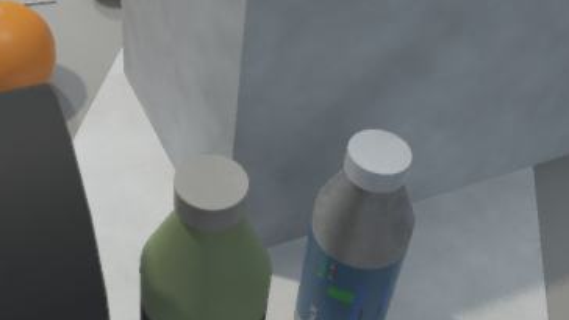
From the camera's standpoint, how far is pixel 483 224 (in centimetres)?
57.0

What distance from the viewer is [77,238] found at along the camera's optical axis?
0.734ft

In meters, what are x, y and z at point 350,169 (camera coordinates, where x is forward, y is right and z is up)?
(0.398, 0.031, -0.004)

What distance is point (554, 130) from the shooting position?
593 mm

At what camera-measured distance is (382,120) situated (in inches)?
19.46

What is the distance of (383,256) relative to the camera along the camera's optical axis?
0.418 m

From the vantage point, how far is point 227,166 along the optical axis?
0.331m

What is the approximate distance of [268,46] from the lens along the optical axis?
40.6 cm

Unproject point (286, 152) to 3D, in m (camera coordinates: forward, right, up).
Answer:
(0.473, 0.000, 0.005)

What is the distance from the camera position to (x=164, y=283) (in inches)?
13.45

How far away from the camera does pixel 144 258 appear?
0.355 meters
